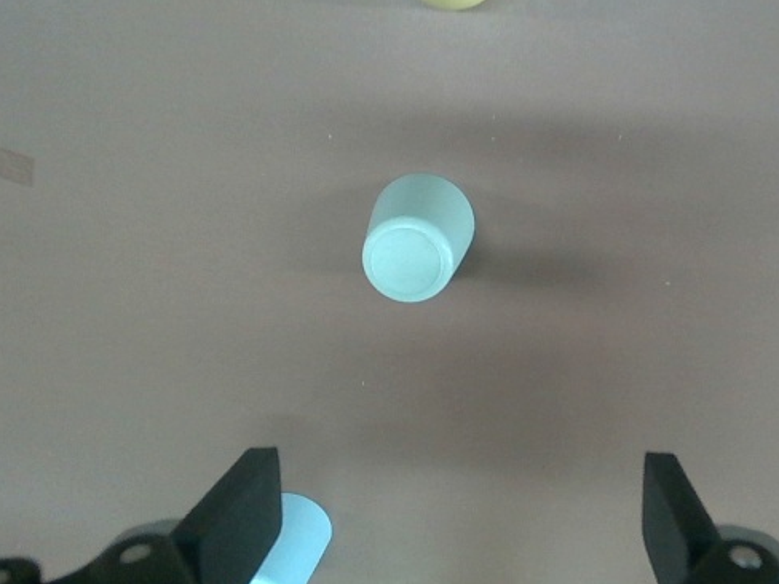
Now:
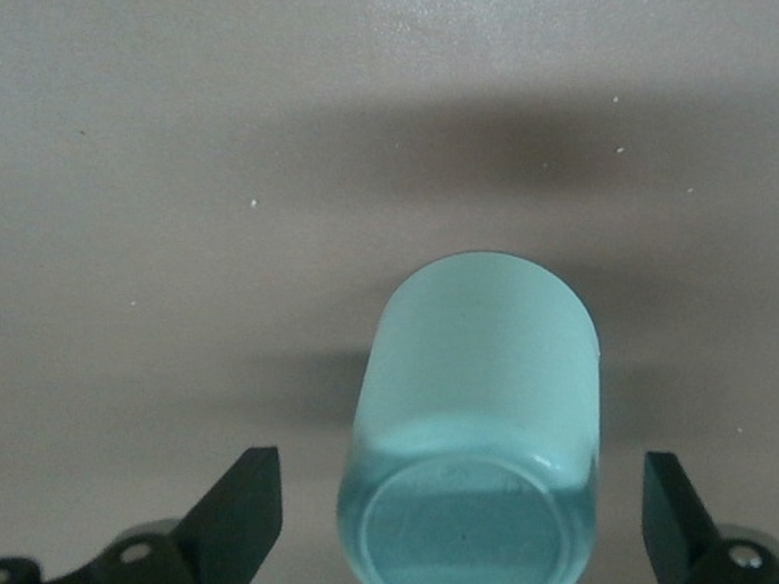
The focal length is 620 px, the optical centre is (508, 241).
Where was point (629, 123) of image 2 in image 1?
[498, 128]
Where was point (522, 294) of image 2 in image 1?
[443, 192]
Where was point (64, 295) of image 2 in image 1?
[232, 166]
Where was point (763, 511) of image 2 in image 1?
[542, 315]
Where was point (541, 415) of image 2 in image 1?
[440, 225]
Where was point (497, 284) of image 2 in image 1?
[433, 186]
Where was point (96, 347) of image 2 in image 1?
[241, 193]
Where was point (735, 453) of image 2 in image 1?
[531, 285]
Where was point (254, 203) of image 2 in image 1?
[331, 137]
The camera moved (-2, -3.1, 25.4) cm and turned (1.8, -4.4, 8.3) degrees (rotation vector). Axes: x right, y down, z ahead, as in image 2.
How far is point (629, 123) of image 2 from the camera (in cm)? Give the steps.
Match in image 1: (498, 128)
Lens distortion: small
With the camera's turn undone = (498, 128) rotated by (-1.8, 4.4, -8.3) degrees = (531, 147)
Disparity in x = 531 - 629 = -98 px
Pixels from centre = 531 - 508 = 23 px
Depth = (focal length × move right - pixels from centre × move ahead) / disparity = (620 × (-2) - 23 × 25.4) / (-98) = (-1240 - 584.2) / (-98) = -1824.2 / (-98) = 18.6 cm
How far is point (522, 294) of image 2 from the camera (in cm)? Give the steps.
Match in image 1: (443, 192)
Lens distortion: small
With the camera's turn undone = (443, 192) rotated by (-1.8, 4.4, -8.3) degrees = (486, 218)
Disparity in y = 218 - 294 = -76 px
Pixels from centre = 218 - 241 = -23 px
Depth = (focal length × move down - pixels from centre × move ahead) / disparity = (620 × (-3.1) - (-23) × 25.4) / (-76) = (-1922 - (-584.2)) / (-76) = -1337.8 / (-76) = 17.6 cm
